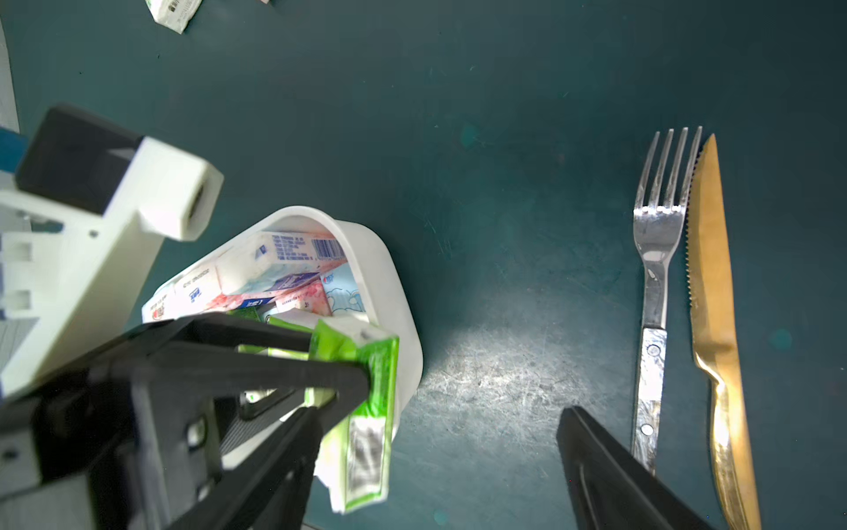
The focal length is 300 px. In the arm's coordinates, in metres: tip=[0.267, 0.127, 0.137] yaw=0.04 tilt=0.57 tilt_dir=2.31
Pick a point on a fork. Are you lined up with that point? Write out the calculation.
Fork: pixel (657, 219)
Going straight down, the gripper lands at: (502, 330)
Gap right in the picture ≈ 0.090 m
Gap up in the picture ≈ 0.071 m
Picture right, in the arm's axes = (cos(yaw), sin(yaw)) = (cos(0.04), sin(0.04)) = (0.999, 0.040)
Picture up, in the arm's axes = (-sin(yaw), cos(yaw)) = (-0.040, 0.999)
Move = gap right × picture right + gap up × picture up = 0.090 × (0.999, 0.040) + 0.071 × (-0.040, 0.999) = (0.087, 0.075) m
New position = tip + move = (0.267, 0.127) + (0.087, 0.075) = (0.354, 0.202) m
Distance to move = √(0.087² + 0.075²) = 0.115 m
Lined up (within 0.02 m)? 0.115 ≥ 0.02, so no
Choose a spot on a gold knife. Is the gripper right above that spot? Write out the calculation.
Gold knife: pixel (710, 271)
Going straight down, the gripper lands at: (502, 330)
Gap right in the picture ≈ 0.116 m
Gap up in the picture ≈ 0.043 m
Picture right, in the arm's axes = (cos(yaw), sin(yaw)) = (cos(0.04), sin(0.04)) = (0.999, 0.040)
Picture up, in the arm's axes = (-sin(yaw), cos(yaw)) = (-0.040, 0.999)
Move = gap right × picture right + gap up × picture up = 0.116 × (0.999, 0.040) + 0.043 × (-0.040, 0.999) = (0.114, 0.048) m
New position = tip + move = (0.267, 0.127) + (0.114, 0.048) = (0.381, 0.175) m
Distance to move = √(0.114² + 0.048²) = 0.124 m
Lined up (within 0.02 m)? 0.124 ≥ 0.02, so no
